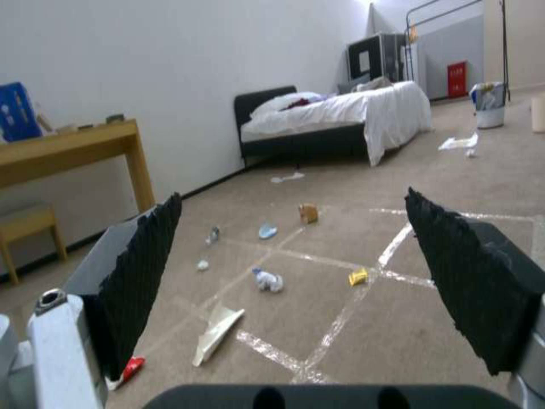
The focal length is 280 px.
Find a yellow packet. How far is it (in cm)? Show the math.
Position in the image: (358, 277)
Endpoints: (348, 281), (367, 273)
Span in the image = sqrt((367 - 348)^2 + (281 - 273)^2) = 21 px
Physical span ≈ 8.3 cm
Distance = focal length * physical span / span in the image = 280 * 8.3 / 21 = 110.7 cm
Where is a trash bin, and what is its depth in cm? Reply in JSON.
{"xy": [487, 94], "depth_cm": 309.1}
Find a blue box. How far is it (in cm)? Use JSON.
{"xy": [20, 125], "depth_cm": 202.8}
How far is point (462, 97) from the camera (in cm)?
579.6
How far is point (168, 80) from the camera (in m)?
3.26
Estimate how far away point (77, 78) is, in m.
2.60
